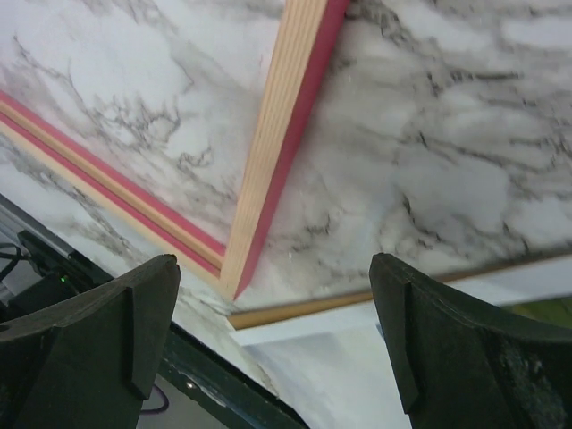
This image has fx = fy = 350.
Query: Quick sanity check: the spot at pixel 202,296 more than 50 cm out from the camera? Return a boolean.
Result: false
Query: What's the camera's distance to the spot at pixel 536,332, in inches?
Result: ~2.5 in
